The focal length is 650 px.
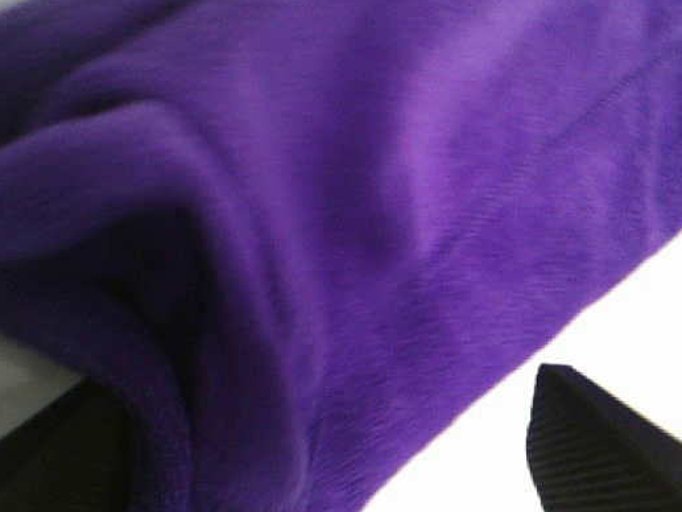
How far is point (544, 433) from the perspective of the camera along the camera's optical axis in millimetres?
116

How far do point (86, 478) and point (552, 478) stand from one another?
0.07 m

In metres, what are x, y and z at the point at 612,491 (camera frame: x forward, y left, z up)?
(0.093, -0.038, -0.033)

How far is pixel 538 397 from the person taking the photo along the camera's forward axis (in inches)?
4.67

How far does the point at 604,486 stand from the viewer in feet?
0.31

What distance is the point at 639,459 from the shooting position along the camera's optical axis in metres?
0.09

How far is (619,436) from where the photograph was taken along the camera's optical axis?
0.09 metres

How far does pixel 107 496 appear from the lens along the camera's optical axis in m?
0.10

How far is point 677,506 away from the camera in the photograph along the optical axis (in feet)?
0.25

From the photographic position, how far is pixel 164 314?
109 millimetres

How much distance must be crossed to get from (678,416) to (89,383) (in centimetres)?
20.3

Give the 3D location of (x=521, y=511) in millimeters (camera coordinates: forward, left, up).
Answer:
(183, -50, -70)

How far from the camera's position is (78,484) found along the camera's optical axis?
9.7 centimetres

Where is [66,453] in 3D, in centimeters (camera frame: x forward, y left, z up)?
(9.3, 3.9, -2.8)
